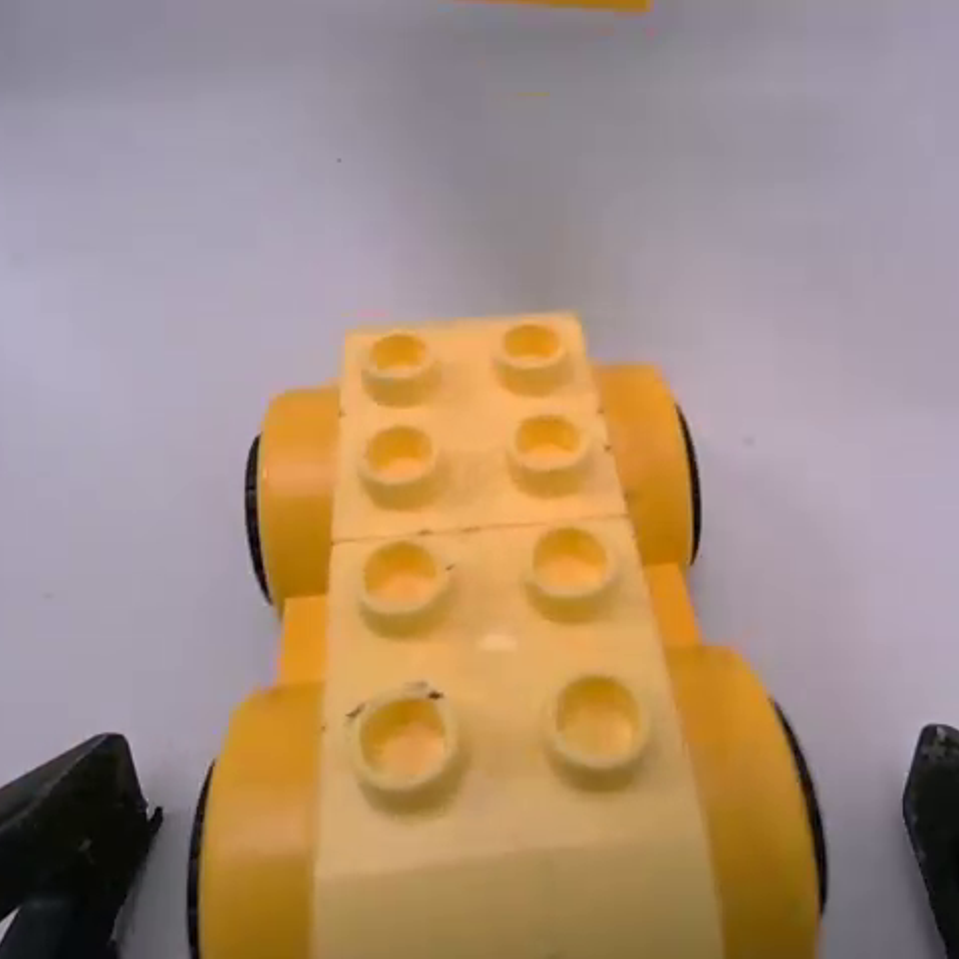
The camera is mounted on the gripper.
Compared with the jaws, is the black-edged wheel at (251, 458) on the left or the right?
left
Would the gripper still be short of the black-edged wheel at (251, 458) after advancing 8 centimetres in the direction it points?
nope
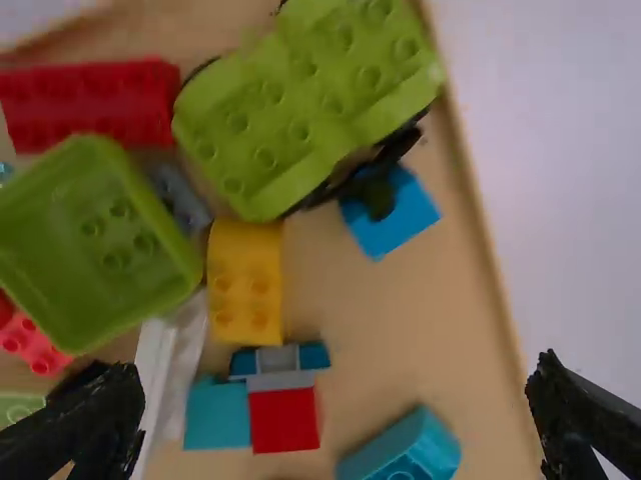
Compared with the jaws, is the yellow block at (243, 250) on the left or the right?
left
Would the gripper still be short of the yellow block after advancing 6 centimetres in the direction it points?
yep
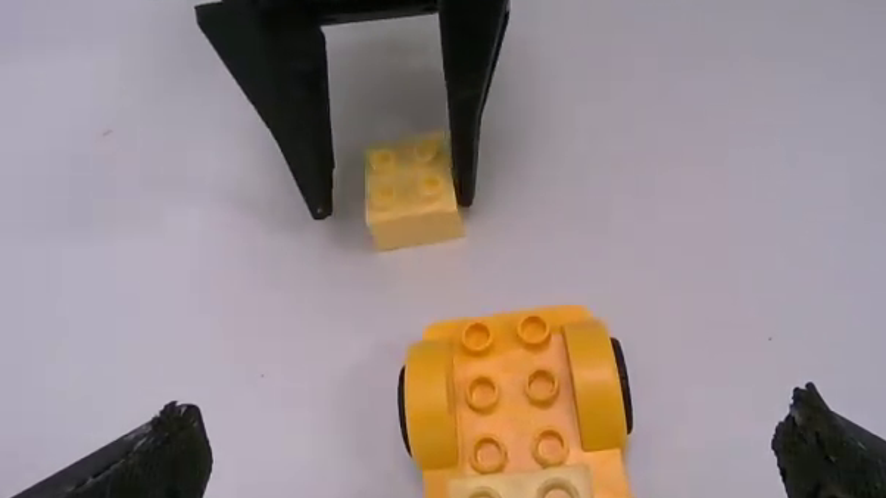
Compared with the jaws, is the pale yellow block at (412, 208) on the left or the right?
left
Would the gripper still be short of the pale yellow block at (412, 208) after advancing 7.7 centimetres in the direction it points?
yep
